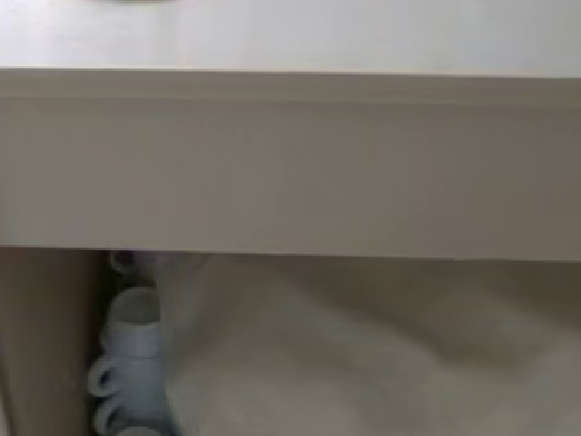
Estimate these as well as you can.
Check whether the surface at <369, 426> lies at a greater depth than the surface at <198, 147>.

Yes

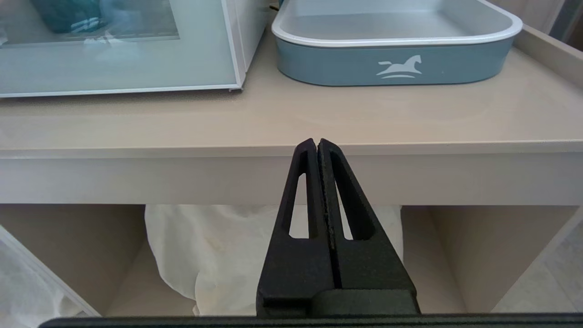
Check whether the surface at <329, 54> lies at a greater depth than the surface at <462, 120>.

Yes

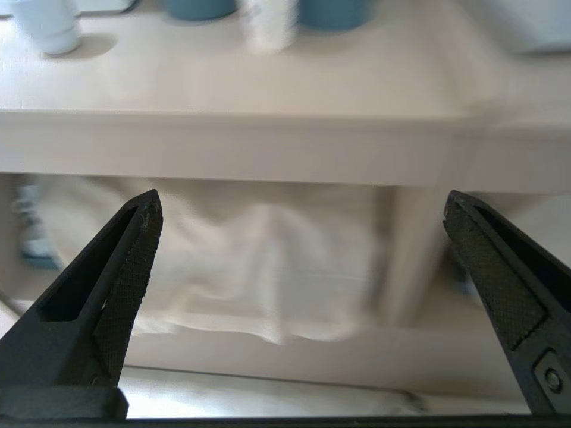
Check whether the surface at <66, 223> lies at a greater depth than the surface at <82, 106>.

Yes

